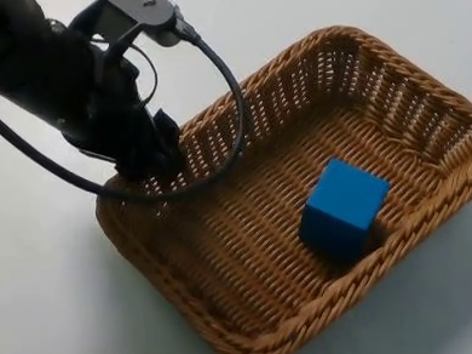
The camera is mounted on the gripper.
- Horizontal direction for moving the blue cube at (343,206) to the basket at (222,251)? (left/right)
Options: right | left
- left
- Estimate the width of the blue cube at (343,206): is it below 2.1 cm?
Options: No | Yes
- No
